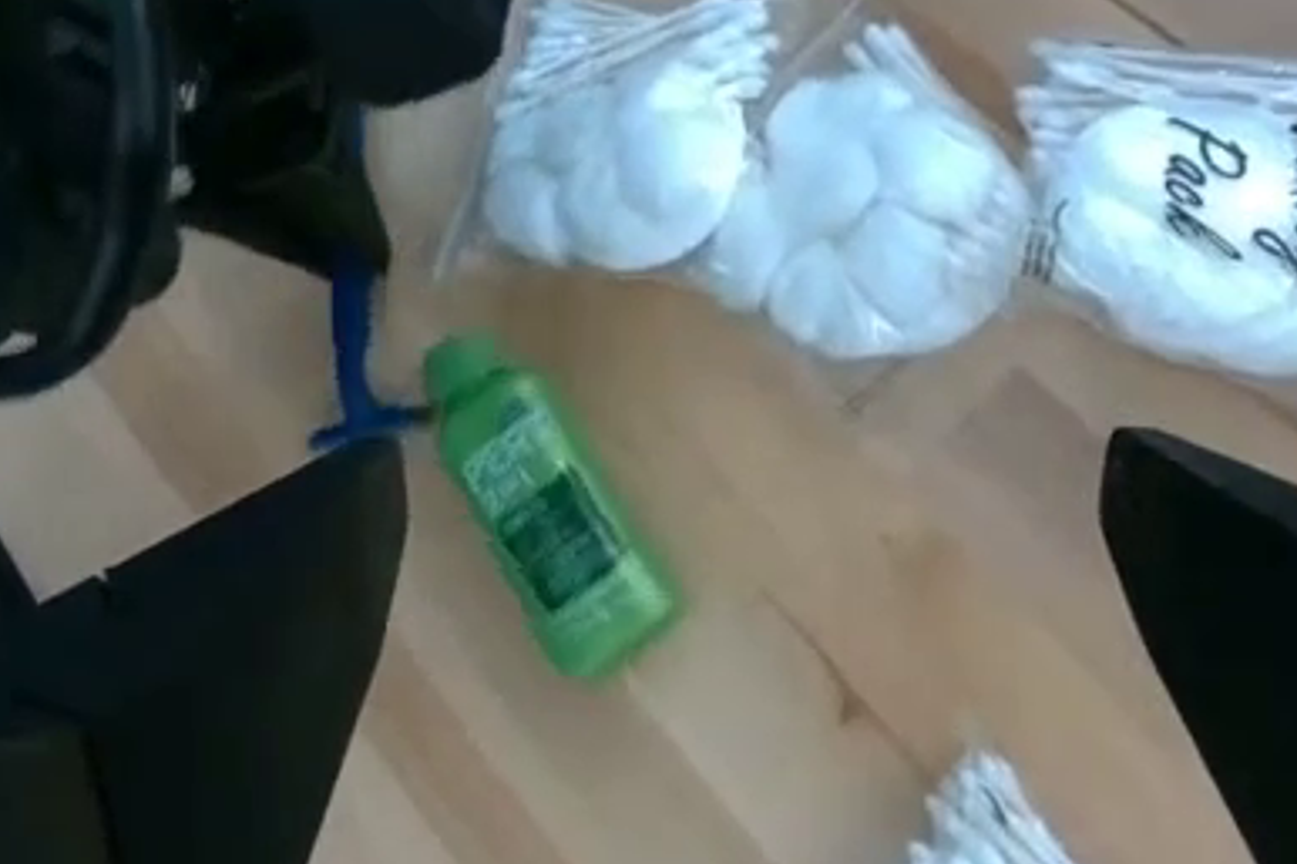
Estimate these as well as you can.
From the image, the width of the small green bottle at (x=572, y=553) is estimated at 33 millimeters.
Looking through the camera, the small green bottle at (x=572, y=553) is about 281 millimeters away.
